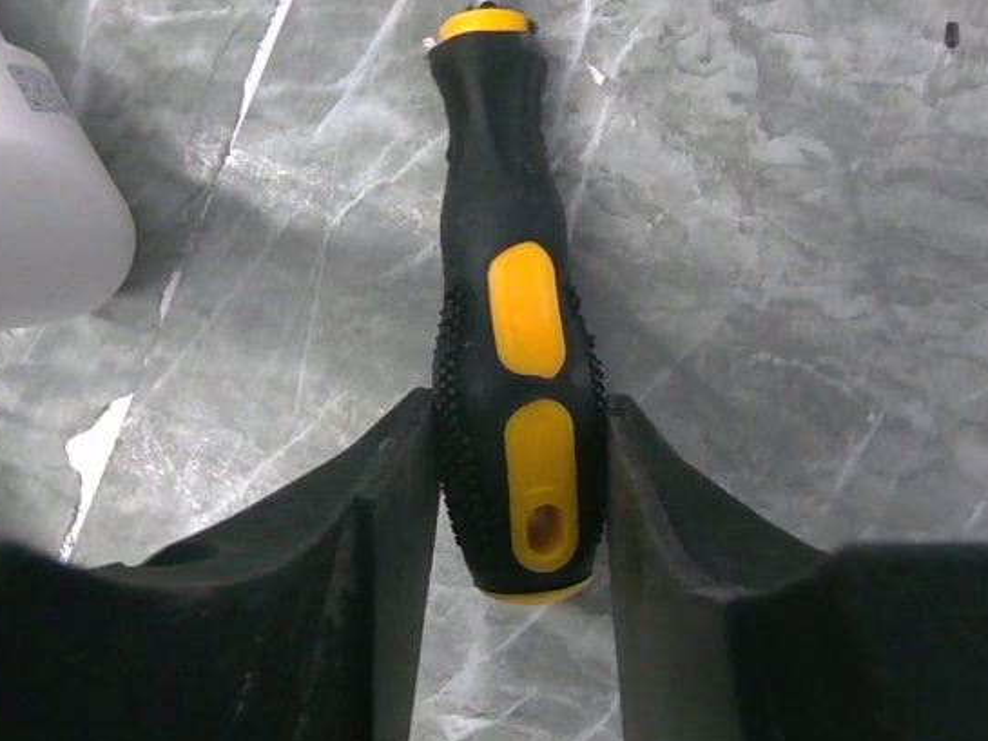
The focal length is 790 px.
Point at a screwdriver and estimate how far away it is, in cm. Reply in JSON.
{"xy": [519, 433], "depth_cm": 12.6}
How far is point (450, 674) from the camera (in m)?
0.161
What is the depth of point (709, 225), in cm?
14.9
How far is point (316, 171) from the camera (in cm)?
15.8
